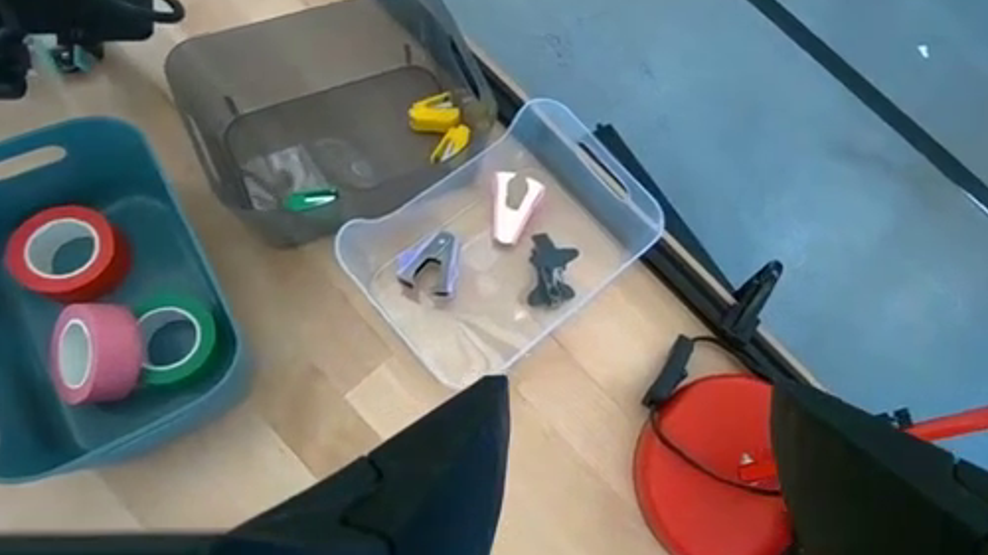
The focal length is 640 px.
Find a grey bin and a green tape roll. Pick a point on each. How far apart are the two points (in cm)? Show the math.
Grey bin: pixel (297, 83), depth ≈ 52.2 cm
Green tape roll: pixel (168, 309), depth ≈ 42.4 cm
Offset across the image ≈ 18.7 cm
Depth offset = 52.2 − 42.4 = 9.8 cm
Total distance = √(offset across the image² + depth offset²) = √(18.7² + 9.8²) = 21.1 cm
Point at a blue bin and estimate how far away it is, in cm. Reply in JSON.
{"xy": [56, 437], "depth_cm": 39.8}
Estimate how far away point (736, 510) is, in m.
0.452
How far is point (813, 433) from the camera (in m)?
0.090
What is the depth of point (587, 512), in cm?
45.9
